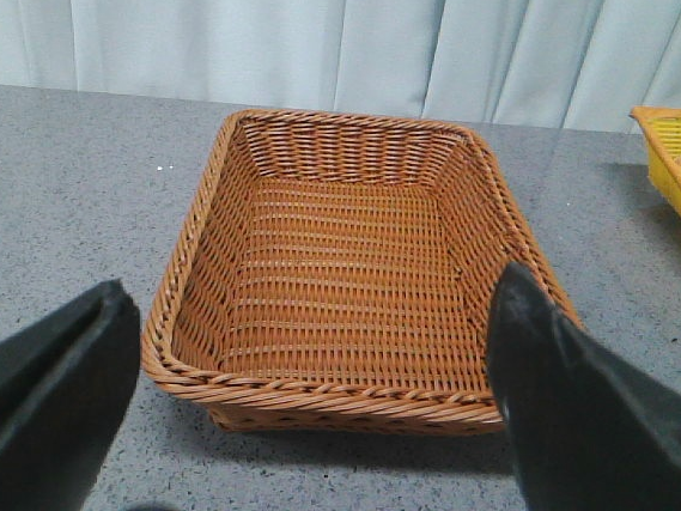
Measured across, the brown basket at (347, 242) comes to 9.4 inches.
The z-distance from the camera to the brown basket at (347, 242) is 19.0 inches.
